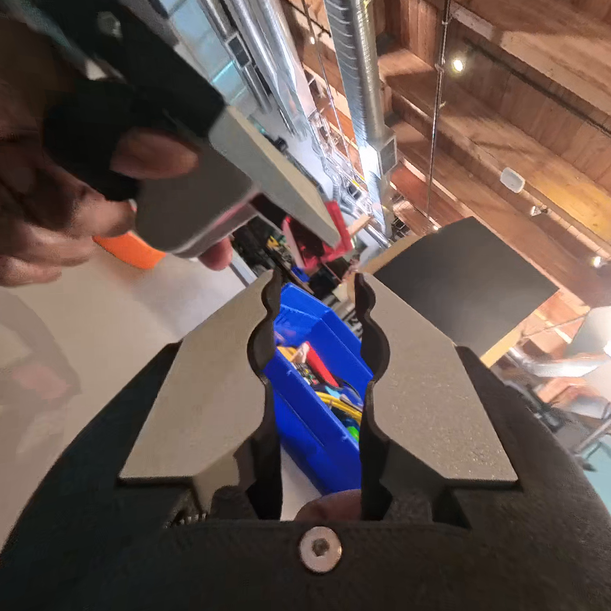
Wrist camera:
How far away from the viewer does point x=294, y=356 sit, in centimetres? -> 49 cm.
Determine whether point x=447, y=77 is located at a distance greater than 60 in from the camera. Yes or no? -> Yes.
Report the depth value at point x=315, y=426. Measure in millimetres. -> 319 mm.
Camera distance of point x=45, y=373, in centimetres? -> 18 cm.
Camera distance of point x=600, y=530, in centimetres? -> 5 cm.
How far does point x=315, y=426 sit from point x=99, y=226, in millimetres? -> 238 mm.
